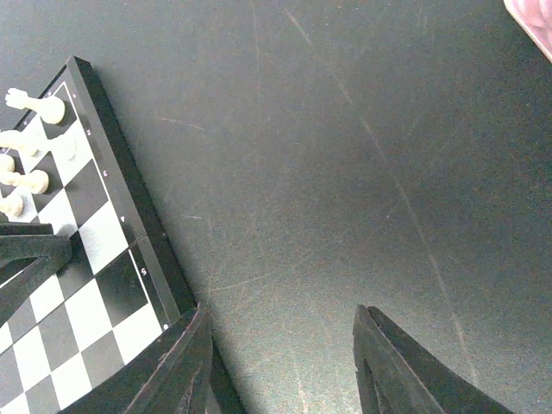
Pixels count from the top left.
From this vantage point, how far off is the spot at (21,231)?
7.6 inches
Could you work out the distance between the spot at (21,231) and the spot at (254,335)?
5.8 inches
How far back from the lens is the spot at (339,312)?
5.7 inches
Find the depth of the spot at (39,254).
7.2 inches
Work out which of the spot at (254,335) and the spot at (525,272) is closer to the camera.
The spot at (525,272)
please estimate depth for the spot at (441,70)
5.3 inches
